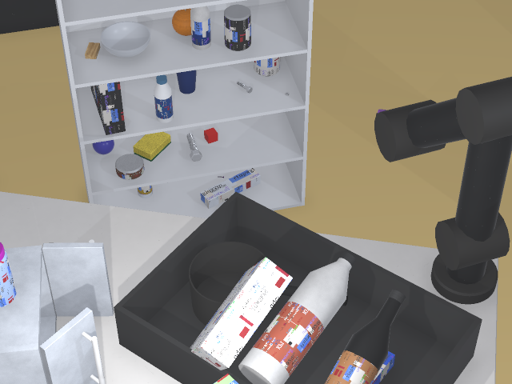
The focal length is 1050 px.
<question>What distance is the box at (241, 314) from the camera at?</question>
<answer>1.91 metres</answer>
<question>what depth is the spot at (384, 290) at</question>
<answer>2.15 metres</answer>
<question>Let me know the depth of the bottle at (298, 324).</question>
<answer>1.95 metres</answer>
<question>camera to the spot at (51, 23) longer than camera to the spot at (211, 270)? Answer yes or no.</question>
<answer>Yes</answer>
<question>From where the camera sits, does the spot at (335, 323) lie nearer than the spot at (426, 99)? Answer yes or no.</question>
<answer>Yes</answer>
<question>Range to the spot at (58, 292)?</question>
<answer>2.13 metres</answer>
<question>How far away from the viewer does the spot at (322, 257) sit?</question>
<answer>2.22 metres</answer>
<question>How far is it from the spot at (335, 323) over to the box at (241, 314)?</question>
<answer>0.33 metres</answer>
